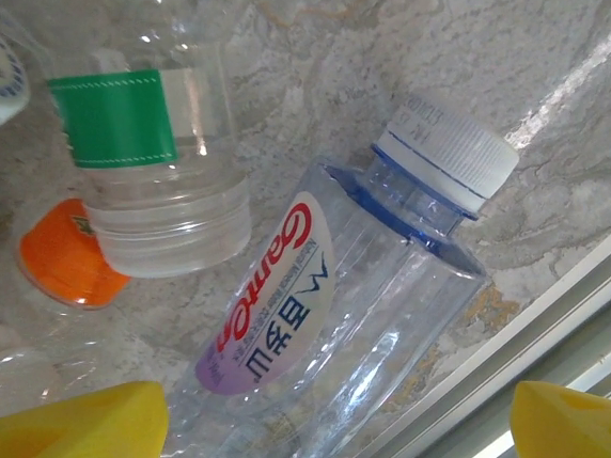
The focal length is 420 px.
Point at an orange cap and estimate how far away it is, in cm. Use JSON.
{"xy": [65, 253], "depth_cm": 11.6}
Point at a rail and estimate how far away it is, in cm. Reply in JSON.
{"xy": [583, 311], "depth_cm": 16.1}
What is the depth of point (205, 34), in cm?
12.1
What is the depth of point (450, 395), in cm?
17.7
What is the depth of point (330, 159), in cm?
13.5
